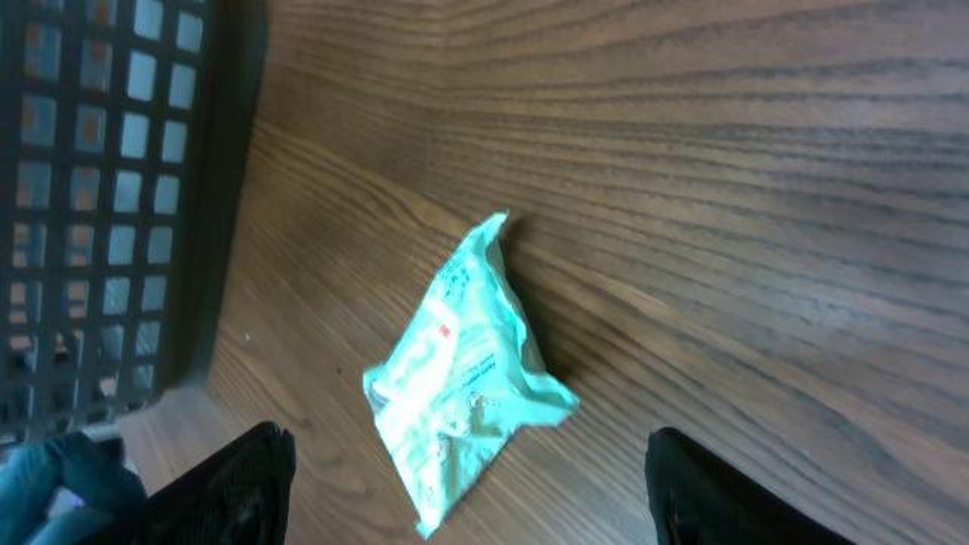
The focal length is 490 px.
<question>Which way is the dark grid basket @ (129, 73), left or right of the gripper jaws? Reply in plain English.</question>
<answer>The answer is left.</answer>
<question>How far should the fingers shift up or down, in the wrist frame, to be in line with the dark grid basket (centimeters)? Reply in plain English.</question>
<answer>Nudge it 5.8 centimetres up.</answer>
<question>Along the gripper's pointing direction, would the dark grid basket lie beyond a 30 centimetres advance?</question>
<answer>No</answer>
